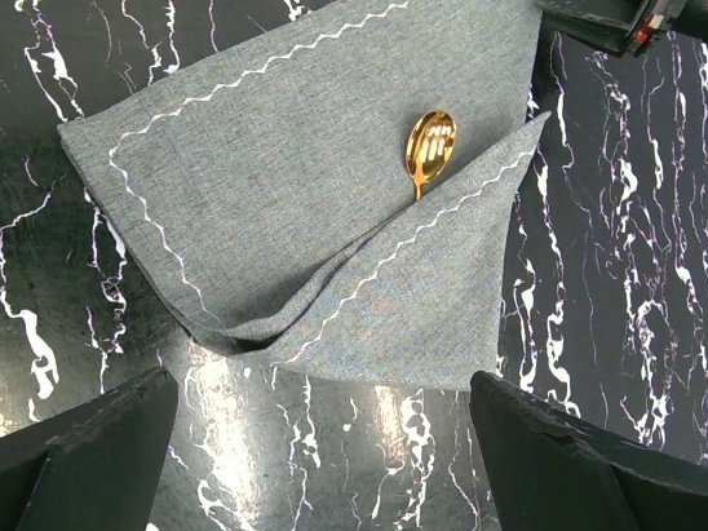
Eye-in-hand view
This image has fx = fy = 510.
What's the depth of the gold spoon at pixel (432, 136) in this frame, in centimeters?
~38.1 cm

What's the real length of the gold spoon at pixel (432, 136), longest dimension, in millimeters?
~63 mm

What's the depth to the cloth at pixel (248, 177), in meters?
~0.337 m

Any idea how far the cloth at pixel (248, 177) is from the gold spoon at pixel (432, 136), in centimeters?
~14.6 cm

